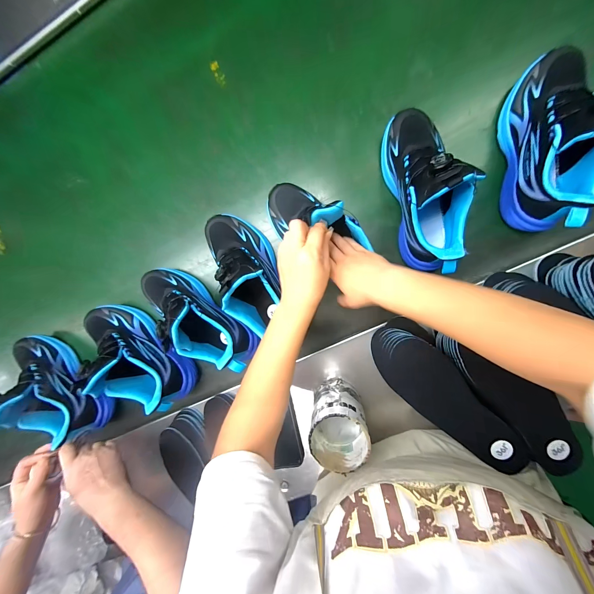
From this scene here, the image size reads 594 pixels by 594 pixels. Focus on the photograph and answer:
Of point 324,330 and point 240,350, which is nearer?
point 240,350

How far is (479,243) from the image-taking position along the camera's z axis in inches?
17.14

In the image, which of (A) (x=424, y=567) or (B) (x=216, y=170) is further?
(B) (x=216, y=170)

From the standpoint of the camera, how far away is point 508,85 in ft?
1.352

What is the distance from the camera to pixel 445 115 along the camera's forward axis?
1.433 feet

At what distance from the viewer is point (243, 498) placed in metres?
0.245

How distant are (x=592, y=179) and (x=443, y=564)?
1.541 feet

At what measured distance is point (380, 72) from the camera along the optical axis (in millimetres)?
445

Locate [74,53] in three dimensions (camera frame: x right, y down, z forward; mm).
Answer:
(-445, -487, 517)

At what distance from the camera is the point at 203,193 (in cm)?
49.6

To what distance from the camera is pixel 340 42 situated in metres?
0.451

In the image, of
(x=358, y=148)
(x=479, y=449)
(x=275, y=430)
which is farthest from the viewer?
(x=358, y=148)

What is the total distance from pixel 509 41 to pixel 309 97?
0.319 meters

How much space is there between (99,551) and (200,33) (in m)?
1.077

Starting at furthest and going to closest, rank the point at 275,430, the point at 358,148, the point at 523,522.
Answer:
the point at 358,148
the point at 275,430
the point at 523,522

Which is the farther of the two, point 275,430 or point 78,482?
point 78,482

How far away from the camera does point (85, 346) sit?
1.952 feet

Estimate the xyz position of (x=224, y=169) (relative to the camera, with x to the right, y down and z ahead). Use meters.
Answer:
(-0.137, -0.241, 0.489)

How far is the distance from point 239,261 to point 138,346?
24.4cm

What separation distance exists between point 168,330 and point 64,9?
0.703 metres

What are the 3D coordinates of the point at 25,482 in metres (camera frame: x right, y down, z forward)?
(-0.461, 0.314, 0.440)

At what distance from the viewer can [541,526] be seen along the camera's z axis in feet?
0.570

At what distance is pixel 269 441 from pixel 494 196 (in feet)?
1.643
